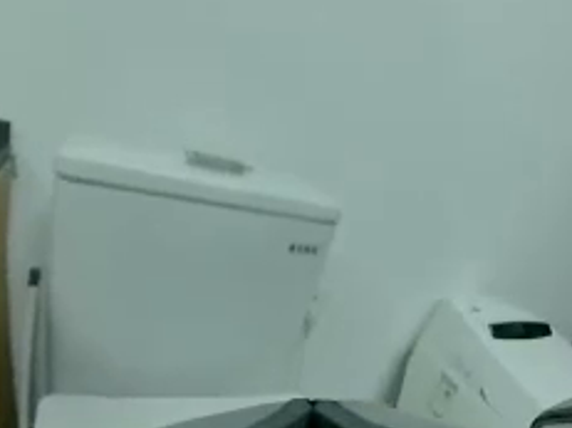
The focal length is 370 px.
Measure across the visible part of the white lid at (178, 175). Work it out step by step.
Actual size ≈ 33.3 cm
Edges: (58, 156), (329, 200)
Apparent size = √((329 − 58)² + (200 − 156)²) = 275 px
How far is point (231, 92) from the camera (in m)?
0.597
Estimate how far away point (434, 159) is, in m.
0.804
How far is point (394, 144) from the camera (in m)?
0.753
